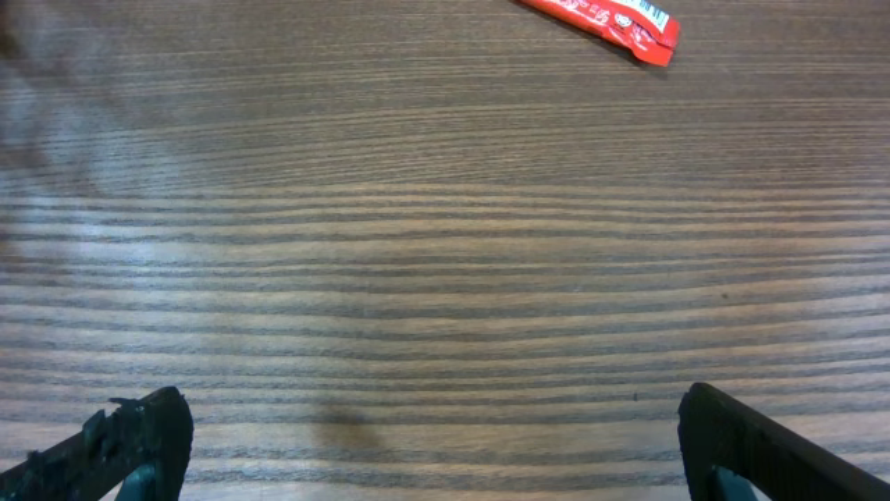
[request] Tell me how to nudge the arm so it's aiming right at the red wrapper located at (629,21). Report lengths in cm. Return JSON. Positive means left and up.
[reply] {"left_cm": -8.4, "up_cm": 7.6}
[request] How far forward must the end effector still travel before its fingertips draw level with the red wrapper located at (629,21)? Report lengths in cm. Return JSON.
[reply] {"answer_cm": 16.0}
